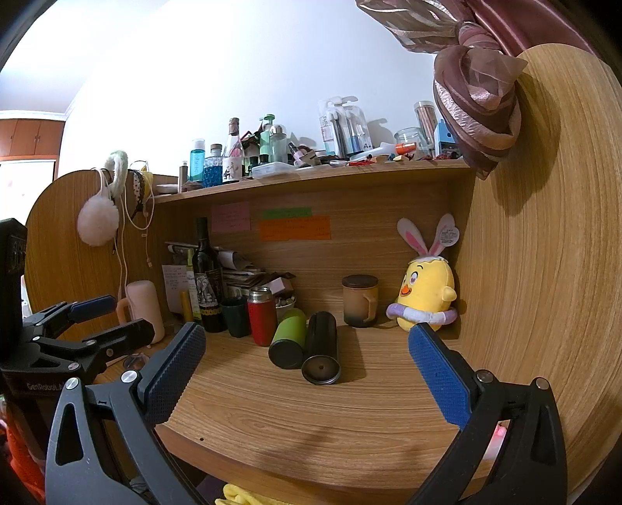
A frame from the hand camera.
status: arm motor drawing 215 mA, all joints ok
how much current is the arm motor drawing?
the arm motor is drawing 215 mA.
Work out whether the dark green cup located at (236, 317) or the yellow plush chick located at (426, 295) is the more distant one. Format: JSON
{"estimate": "dark green cup"}
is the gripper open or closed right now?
the gripper in front is open, with its jaws spread wide apart.
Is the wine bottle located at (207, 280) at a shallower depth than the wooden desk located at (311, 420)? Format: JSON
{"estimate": false}
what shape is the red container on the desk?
it's a cylinder.
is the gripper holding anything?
no, there's nothing between its jaws.
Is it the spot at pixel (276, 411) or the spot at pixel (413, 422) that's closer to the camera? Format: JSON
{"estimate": "spot at pixel (413, 422)"}
